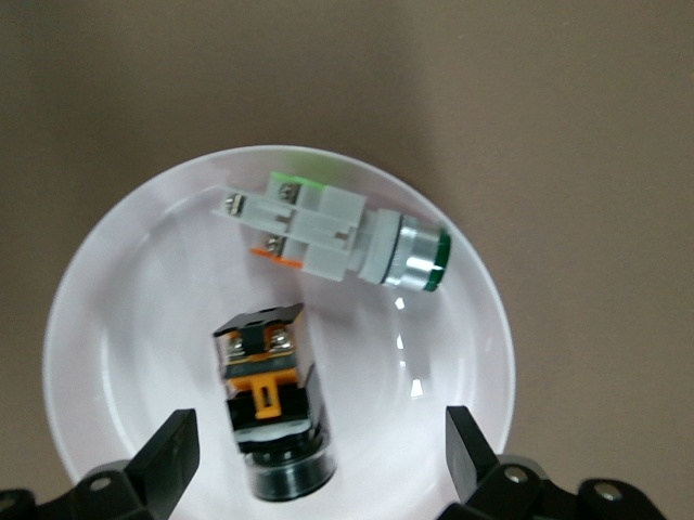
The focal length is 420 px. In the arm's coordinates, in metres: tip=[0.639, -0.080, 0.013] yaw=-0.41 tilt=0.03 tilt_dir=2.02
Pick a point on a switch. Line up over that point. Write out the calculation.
Switch: at (331, 233)
Where the gripper would land: (321, 414)
Error right in the image ≈ 0.006 m
Error up in the image ≈ 0.071 m
Image right, in the arm's axes = (cos(yaw), sin(yaw)) = (cos(-0.41), sin(-0.41)) = (0.917, -0.399)
Image up, in the arm's axes = (-sin(yaw), cos(yaw)) = (0.399, 0.917)
Move = error right × image right + error up × image up = 0.006 × (0.917, -0.399) + 0.071 × (0.399, 0.917) = (0.034, 0.063) m
Target = tip + move = (0.639, -0.080) + (0.034, 0.063) = (0.673, -0.017) m
Distance to move = √(0.034² + 0.063²) = 0.072 m
Lined up before moving (within 0.02 m)? 0.072 ≥ 0.02, so no
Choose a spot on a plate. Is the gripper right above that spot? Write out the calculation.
Plate: at (141, 314)
Where the gripper would land: (321, 414)
Error right in the image ≈ -0.078 m
Error up in the image ≈ 0.037 m
Image right, in the arm's axes = (cos(yaw), sin(yaw)) = (cos(-0.41), sin(-0.41)) = (0.917, -0.399)
Image up, in the arm's axes = (-sin(yaw), cos(yaw)) = (0.399, 0.917)
Move = error right × image right + error up × image up = -0.078 × (0.917, -0.399) + 0.037 × (0.399, 0.917) = (-0.057, 0.065) m
Target = tip + move = (0.639, -0.080) + (-0.057, 0.065) = (0.582, -0.015) m
Distance to move = √((-0.057)² + 0.065²) = 0.086 m
Lined up (within 0.02 m)? 0.086 ≥ 0.02, so no
